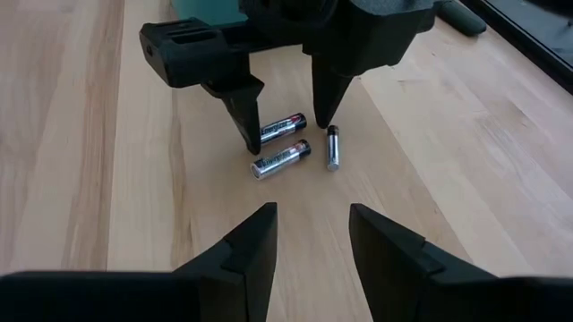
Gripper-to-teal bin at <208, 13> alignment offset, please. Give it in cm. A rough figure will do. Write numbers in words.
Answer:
left: nine centimetres, up: nine centimetres
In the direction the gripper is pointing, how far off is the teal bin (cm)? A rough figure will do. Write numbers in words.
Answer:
twenty-two centimetres
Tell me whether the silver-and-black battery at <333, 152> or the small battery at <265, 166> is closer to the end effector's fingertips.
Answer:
the small battery
